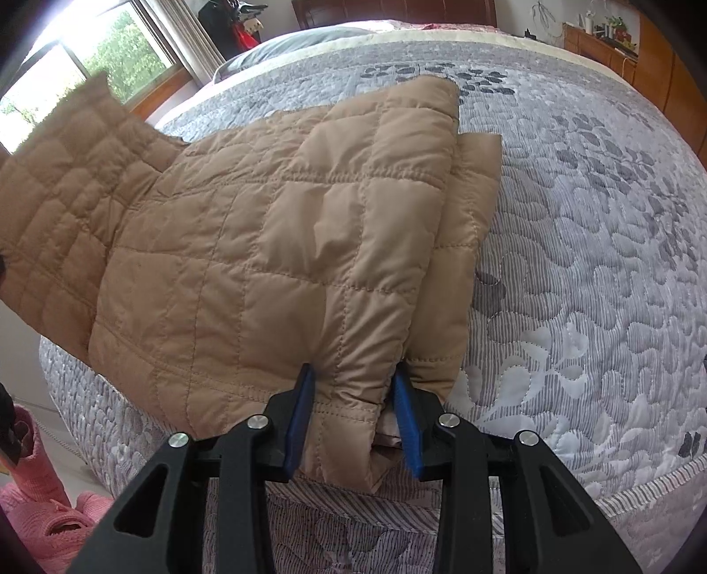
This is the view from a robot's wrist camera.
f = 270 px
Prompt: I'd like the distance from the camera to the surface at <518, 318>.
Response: approximately 12.6 centimeters

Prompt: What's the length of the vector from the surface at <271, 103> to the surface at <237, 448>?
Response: approximately 42.2 centimeters

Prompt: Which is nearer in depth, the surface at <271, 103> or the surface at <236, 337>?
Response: the surface at <236, 337>

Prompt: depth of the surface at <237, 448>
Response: approximately 6.3 centimeters

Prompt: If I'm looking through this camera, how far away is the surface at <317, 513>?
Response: approximately 11.5 centimeters

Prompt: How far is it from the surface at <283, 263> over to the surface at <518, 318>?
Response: approximately 12.4 centimeters

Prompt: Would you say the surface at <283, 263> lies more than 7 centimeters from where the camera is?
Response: yes

